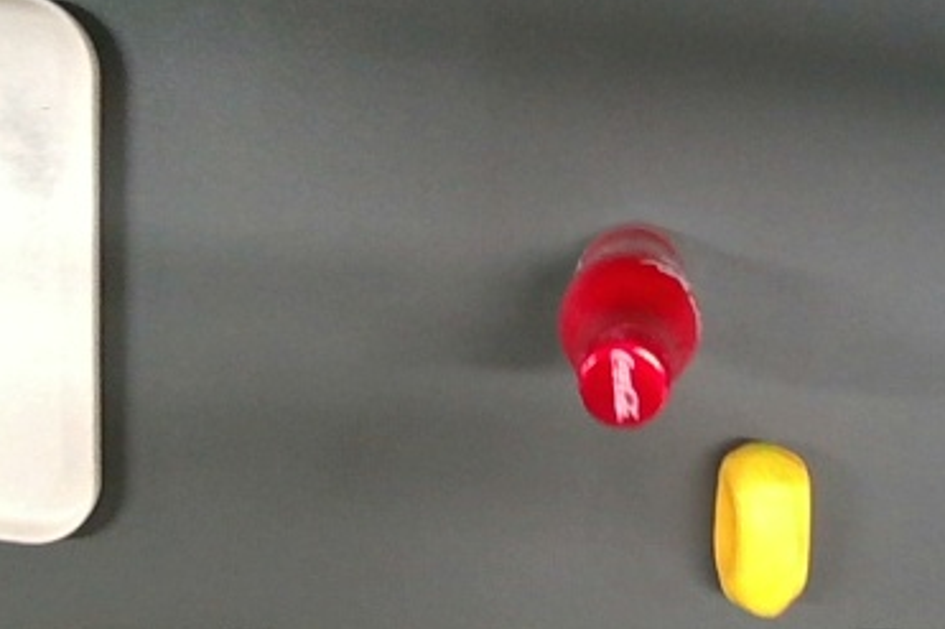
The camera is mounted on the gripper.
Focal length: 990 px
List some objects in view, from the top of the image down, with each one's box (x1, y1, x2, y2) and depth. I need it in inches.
red bottle: [558, 224, 700, 428]; 12.2 in
yellow block: [713, 443, 810, 619]; 17.4 in

